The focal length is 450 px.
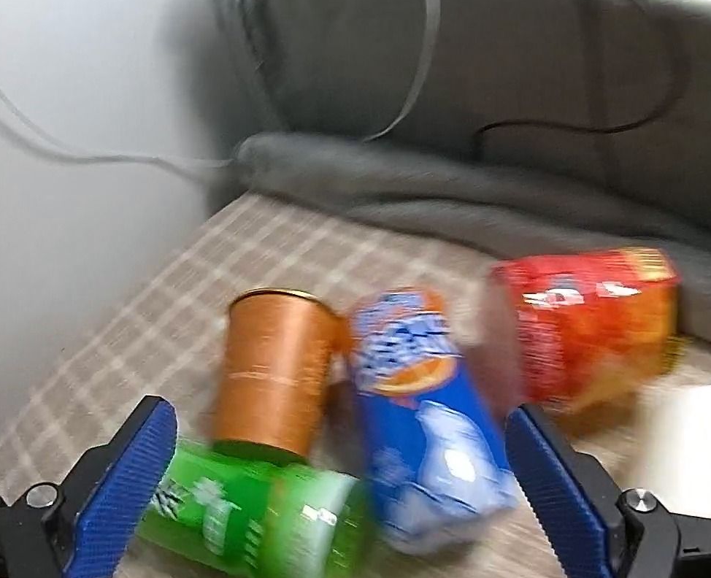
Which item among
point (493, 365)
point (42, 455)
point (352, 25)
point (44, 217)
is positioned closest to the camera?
point (493, 365)

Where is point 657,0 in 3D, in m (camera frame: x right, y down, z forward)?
(0.170, -0.158, 0.168)

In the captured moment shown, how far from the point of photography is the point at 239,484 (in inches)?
6.81

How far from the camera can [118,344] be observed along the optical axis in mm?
330

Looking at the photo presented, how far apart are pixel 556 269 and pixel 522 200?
115mm

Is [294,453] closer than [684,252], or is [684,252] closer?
[294,453]

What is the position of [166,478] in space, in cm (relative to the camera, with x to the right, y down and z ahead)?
(-8.5, 8.7, 17.9)

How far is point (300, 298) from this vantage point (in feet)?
0.79

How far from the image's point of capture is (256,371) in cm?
21.9

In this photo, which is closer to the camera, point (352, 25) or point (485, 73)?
point (485, 73)

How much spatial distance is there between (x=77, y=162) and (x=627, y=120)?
44.6cm

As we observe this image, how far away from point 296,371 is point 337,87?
0.27 metres

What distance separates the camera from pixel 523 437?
0.325ft

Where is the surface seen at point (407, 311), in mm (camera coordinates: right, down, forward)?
(26, 11, 222)

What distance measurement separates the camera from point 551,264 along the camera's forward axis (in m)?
0.20

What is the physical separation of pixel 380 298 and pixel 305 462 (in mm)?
91

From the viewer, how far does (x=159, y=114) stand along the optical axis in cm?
40.2

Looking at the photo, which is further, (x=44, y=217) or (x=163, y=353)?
(x=44, y=217)

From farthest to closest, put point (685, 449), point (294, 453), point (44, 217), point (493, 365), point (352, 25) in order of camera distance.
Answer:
point (44, 217)
point (352, 25)
point (493, 365)
point (294, 453)
point (685, 449)

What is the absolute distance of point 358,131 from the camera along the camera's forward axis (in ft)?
1.30

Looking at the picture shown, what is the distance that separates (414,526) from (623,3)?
284mm

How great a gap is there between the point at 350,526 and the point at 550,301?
131 millimetres

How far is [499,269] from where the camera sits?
0.21 meters
